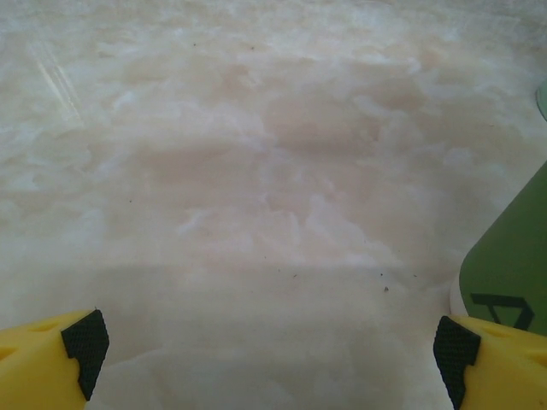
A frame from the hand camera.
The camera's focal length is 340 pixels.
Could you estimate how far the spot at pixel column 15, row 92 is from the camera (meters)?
0.214 m.
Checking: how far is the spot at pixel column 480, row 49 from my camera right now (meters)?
0.259 m.
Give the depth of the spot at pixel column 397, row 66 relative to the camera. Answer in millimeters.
242 mm.
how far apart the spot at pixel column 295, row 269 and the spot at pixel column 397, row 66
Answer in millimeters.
180 mm.
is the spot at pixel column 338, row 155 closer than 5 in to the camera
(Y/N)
N.
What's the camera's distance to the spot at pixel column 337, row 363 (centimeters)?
12.7 cm.
